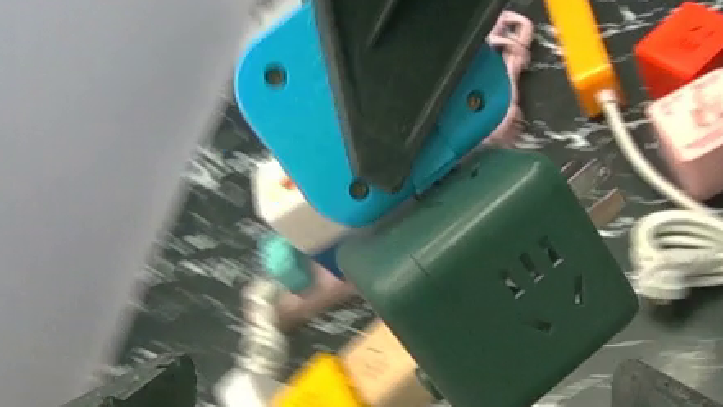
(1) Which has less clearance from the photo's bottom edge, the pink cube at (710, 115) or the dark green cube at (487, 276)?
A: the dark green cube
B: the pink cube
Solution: A: the dark green cube
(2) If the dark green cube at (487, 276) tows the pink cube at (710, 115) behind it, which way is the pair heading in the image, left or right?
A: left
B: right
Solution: A: left
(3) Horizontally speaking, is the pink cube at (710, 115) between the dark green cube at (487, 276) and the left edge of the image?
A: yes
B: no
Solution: B: no
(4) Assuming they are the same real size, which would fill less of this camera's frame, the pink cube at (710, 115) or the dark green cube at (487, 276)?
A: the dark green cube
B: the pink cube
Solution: B: the pink cube
